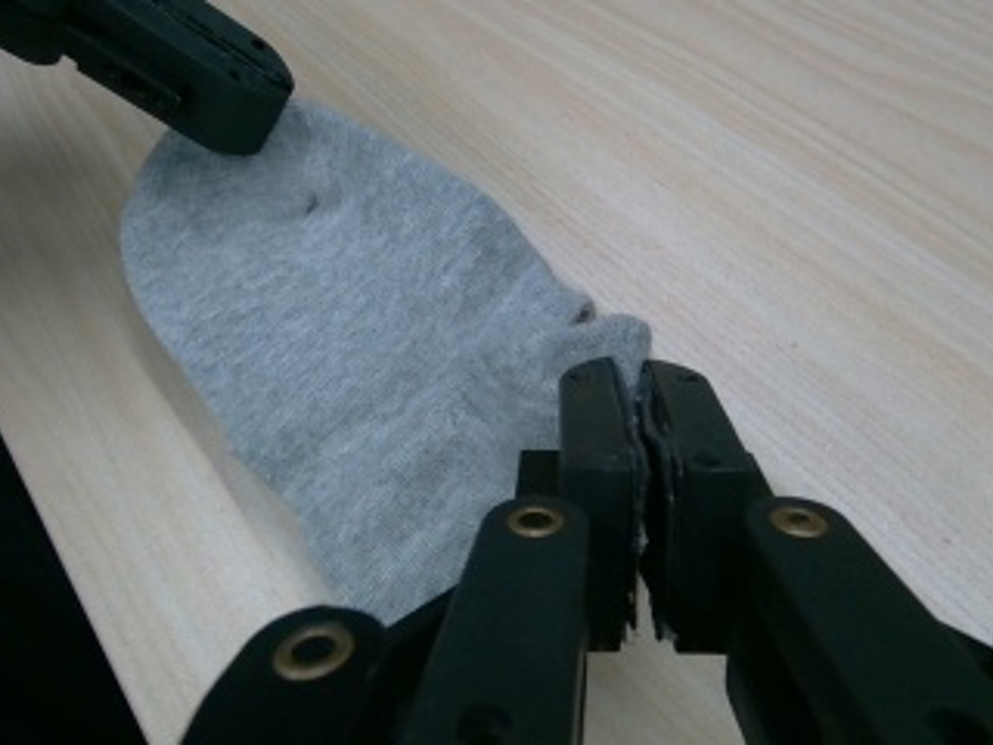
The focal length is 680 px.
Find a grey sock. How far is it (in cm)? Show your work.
Location: (370, 327)
Endpoints: (232, 449), (460, 182)
Size in pixels = sqrt((460 - 232)**2 + (449 - 182)**2) = 351 px
Actual size ~ 8.7 cm
Depth = focal length * actual size / size in pixels = 680 * 8.7 / 351 = 16.9 cm
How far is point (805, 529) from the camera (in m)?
0.069
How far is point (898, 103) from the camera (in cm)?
20.4
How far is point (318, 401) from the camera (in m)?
0.163
